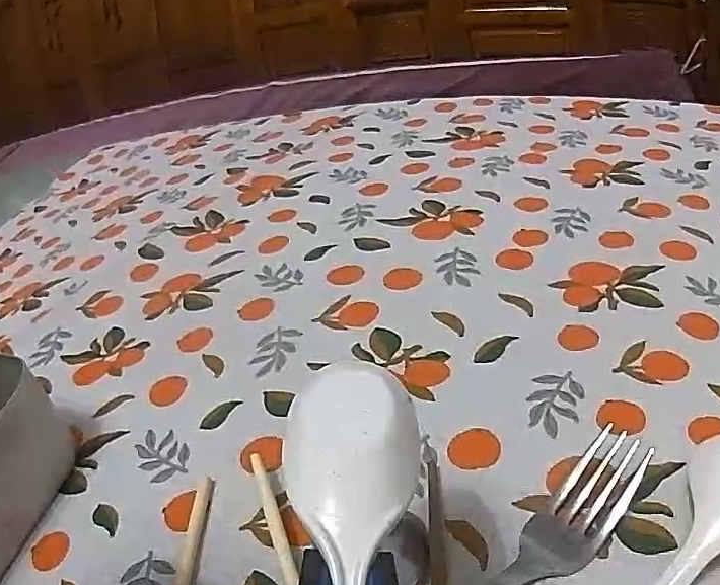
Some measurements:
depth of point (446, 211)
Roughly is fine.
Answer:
16 in
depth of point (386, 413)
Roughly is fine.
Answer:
5 in
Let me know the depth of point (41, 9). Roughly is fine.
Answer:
58 in
